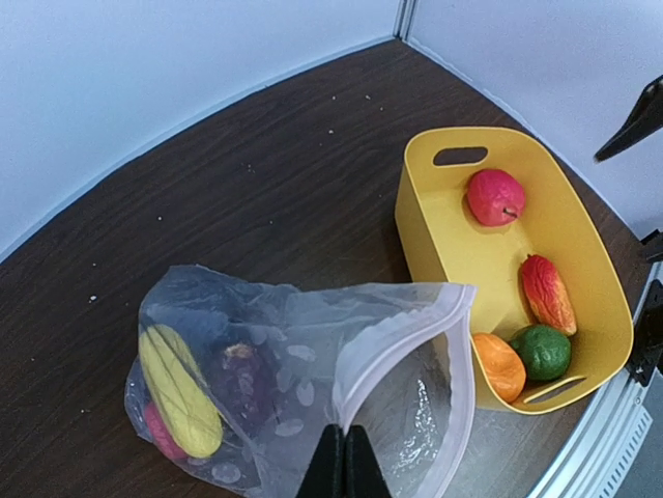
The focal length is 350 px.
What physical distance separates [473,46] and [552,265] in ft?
1.604

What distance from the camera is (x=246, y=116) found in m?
0.514

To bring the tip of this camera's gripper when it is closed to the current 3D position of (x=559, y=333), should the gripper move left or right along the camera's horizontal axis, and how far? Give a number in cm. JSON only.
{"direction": "right", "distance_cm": 24.6}

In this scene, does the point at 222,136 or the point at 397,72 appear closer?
the point at 222,136

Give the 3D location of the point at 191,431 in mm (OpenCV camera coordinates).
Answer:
(-122, 141, 245)

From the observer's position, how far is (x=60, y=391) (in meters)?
0.310

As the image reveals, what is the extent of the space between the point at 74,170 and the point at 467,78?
75.3cm

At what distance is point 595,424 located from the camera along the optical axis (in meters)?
0.340

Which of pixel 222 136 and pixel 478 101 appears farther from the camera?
pixel 478 101

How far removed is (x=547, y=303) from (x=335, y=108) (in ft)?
1.410

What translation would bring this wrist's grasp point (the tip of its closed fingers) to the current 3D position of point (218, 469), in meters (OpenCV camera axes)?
(-0.112, 0.137, 0.171)

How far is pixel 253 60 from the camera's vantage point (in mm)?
517

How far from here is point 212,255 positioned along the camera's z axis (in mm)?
405

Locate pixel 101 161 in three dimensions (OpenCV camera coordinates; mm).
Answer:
(-372, -153, 440)

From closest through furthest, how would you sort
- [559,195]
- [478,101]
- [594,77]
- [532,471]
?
[532,471], [559,195], [594,77], [478,101]

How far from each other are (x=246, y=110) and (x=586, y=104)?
1.971ft

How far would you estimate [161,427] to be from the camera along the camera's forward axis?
0.839ft

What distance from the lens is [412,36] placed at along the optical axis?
2.243 ft

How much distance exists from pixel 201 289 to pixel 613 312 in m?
0.459

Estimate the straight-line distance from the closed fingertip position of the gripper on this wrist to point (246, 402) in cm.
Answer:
19.8

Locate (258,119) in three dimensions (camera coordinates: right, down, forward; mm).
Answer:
(-129, -221, 512)

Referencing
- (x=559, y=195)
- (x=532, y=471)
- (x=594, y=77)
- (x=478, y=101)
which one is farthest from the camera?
(x=478, y=101)

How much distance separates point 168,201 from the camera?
43.4 cm

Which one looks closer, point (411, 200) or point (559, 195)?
point (411, 200)

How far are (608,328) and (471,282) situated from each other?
0.589 ft

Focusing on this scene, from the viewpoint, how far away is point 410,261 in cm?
38.6

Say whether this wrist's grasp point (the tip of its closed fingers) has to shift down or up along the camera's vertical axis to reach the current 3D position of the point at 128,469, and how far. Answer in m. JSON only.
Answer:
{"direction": "down", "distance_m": 0.176}
